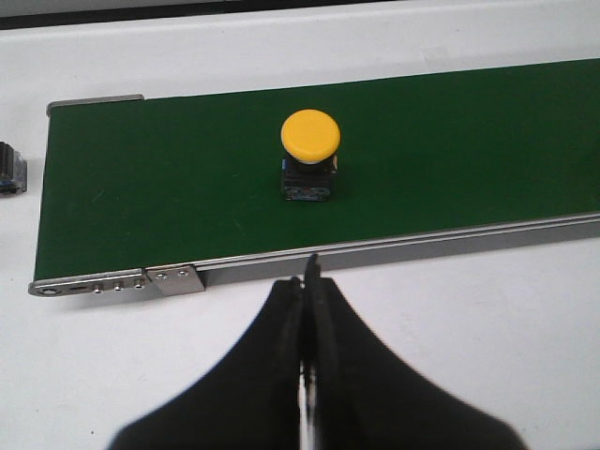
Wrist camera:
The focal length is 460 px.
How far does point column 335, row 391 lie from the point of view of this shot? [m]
0.07 meters
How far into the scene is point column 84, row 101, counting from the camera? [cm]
38 centimeters
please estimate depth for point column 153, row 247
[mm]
336 millimeters
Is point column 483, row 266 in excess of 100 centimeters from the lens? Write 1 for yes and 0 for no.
0
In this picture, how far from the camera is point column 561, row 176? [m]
0.37 meters
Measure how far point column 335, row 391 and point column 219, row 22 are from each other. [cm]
52 centimeters
